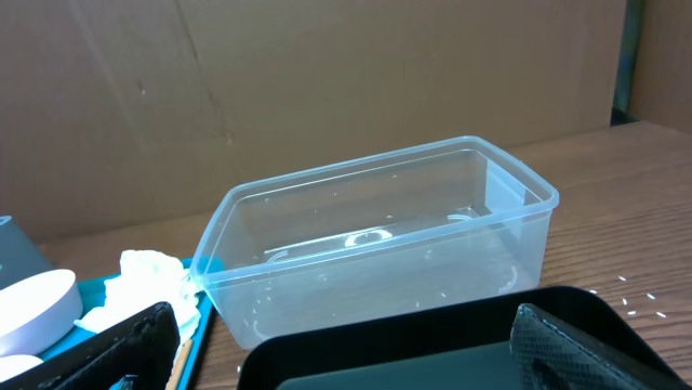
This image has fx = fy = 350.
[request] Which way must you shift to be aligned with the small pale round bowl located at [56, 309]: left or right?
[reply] left
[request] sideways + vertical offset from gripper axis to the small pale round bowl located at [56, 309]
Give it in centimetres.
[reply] left by 30.9 cm, down by 19.7 cm
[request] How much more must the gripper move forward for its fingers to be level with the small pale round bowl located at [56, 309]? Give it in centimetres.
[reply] 21.4 cm
